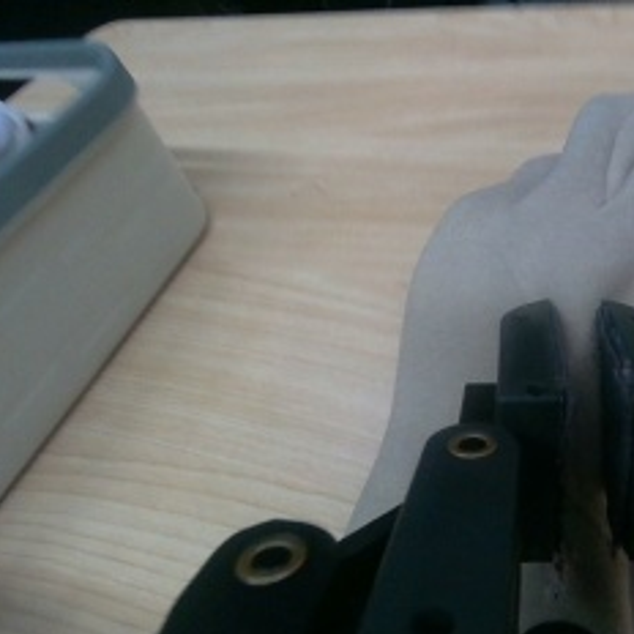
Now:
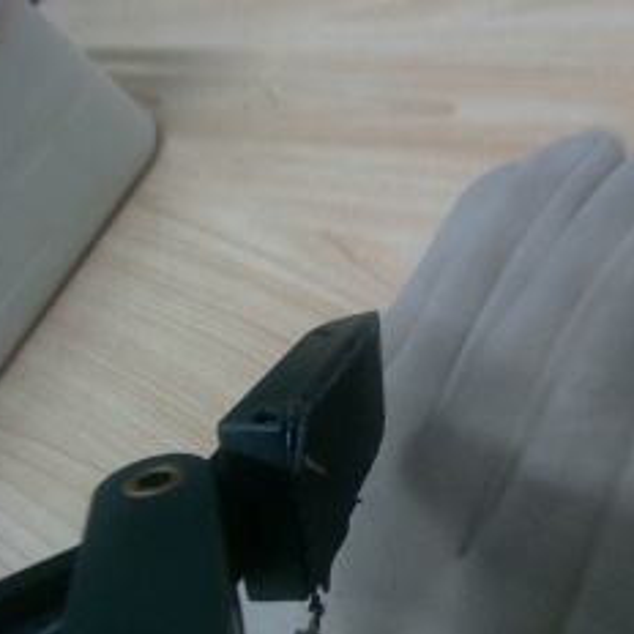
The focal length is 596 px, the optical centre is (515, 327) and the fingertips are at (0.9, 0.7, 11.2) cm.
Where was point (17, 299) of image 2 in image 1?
[97, 343]
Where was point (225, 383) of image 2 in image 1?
[337, 393]
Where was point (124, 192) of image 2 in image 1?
[181, 259]
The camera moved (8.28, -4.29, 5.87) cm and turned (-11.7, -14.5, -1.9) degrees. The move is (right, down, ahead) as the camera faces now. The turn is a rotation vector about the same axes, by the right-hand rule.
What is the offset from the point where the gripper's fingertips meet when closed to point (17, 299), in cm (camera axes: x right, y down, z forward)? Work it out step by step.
Same point in image 1: (97, 343)
Lens distortion: small
With the camera's turn undone = (97, 343) rotated by (11.7, 14.5, 1.9) degrees = (289, 215)
Shift in x = 289 - 17 = 272 px
Pixels from centre = 289 - 515 = -226 px
Depth = (focal length * move right - pixels from centre * move ahead) / shift = (596 * 8.28 - (-226) * 5.87) / 272 = (4934.88 - (-1326.62)) / 272 = 6261.5 / 272 = 23.0 cm
Right of the camera ~ -19.4 cm
Down from the camera ~ -1.1 cm
Offset = (right, down, depth) - fingertips = (-19.4, -1.1, 23.0) - (0.9, 0.7, 11.2) = (-20.3, -1.8, 11.8) cm
Between the fingers? no
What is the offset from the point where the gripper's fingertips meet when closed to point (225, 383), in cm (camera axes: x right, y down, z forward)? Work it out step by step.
Same point in image 1: (337, 393)
Lens distortion: small
With the camera's turn undone = (337, 393) rotated by (11.7, 14.5, 1.9) degrees = (493, 267)
Shift in x = 493 - 225 = 268 px
Pixels from centre = 493 - 515 = -22 px
Depth = (focal length * move right - pixels from centre * move ahead) / shift = (596 * 8.28 - (-22) * 5.87) / 268 = (4934.88 - (-129.14)) / 268 = 5064.02 / 268 = 18.9 cm
Right of the camera = (x - centre x) * depth / focal length = (225 - 515) * 18.9 / 596 = -9.2 cm
Down from the camera = (y - centre y) * depth / focal length = (383 - 327) * 18.9 / 596 = 1.8 cm
Offset = (right, down, depth) - fingertips = (-9.2, 1.8, 18.9) - (0.9, 0.7, 11.2) = (-10.1, 1.1, 7.7) cm
Between the fingers? no
